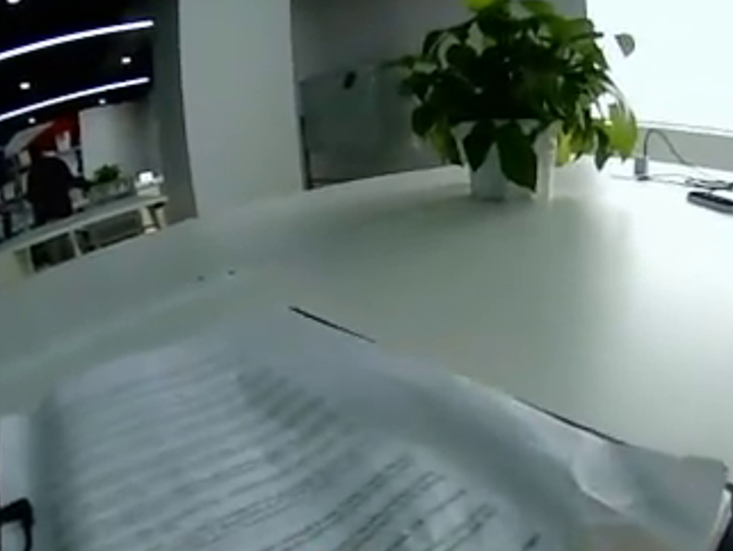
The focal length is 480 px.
Input: The spot at pixel (729, 33) is it farther from camera than the spot at pixel (103, 172)?
Output: No.
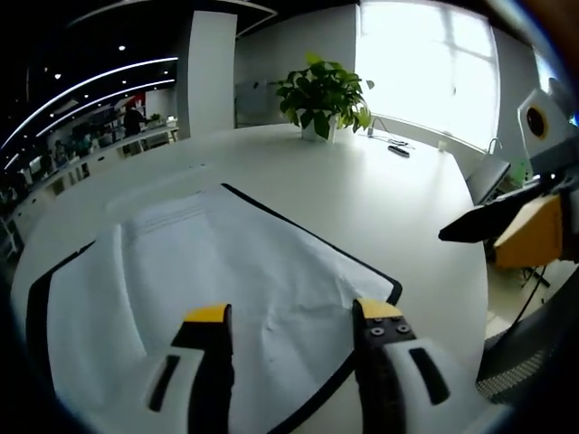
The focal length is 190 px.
Input: The spot at pixel (269, 263) is it farther from camera than the spot at pixel (216, 70)?
Output: No.
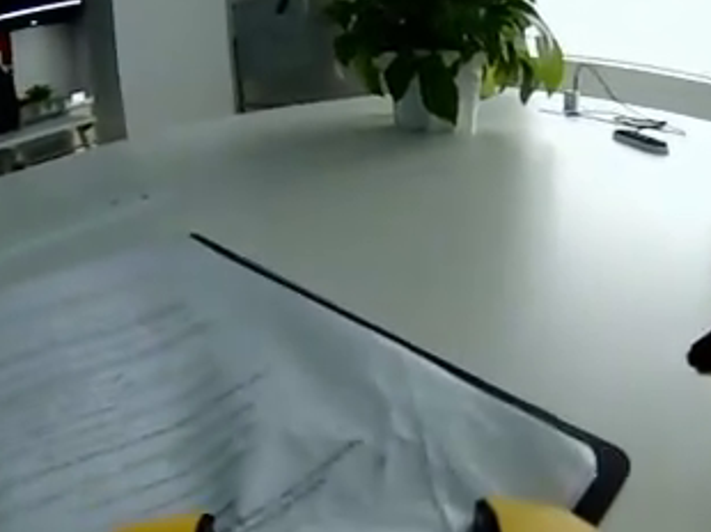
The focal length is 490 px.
Input: The spot at pixel (597, 180) is it farther from camera than the spot at pixel (448, 1)?
Output: No.
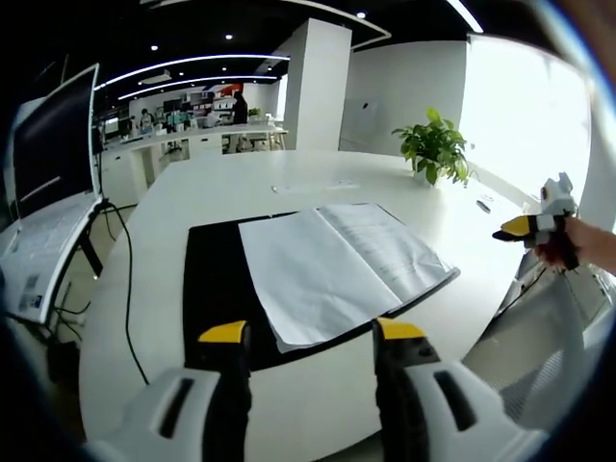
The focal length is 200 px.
Input: The spot at pixel (426, 321) is it farther from camera than the spot at pixel (154, 321)?
Output: Yes.
